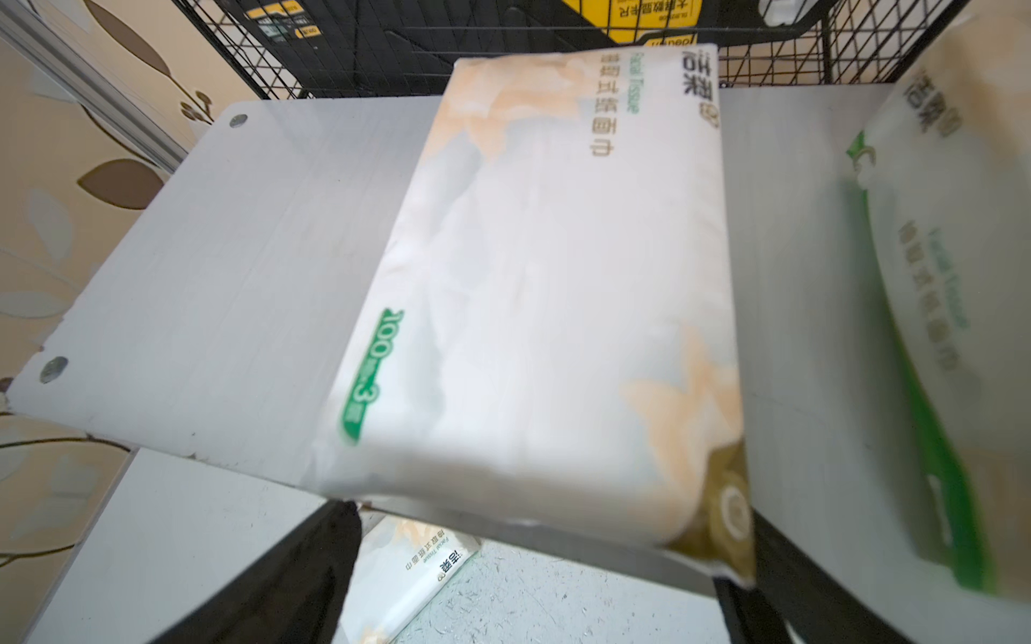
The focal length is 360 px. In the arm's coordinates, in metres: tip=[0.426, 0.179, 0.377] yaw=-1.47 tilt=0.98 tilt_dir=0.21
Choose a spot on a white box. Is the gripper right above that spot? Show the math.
White box: pixel (547, 279)
Where the gripper would land: (535, 523)
Error right in the image ≈ 0.012 m
Error up in the image ≈ 0.046 m
Image right, in the arm's axes = (cos(yaw), sin(yaw)) = (cos(-1.47), sin(-1.47)) = (0.101, -0.995)
Image up, in the arm's axes = (-sin(yaw), cos(yaw)) = (0.995, 0.101)
Move = error right × image right + error up × image up = 0.012 × (0.101, -0.995) + 0.046 × (0.995, 0.101) = (0.047, -0.007) m
Target = tip + move = (0.426, 0.179) + (0.047, -0.007) = (0.473, 0.172) m
Length of the move = √(0.047² + (-0.007)²) = 0.048 m
Lined up (within 0.02 m)? 0.048 ≥ 0.02, so no
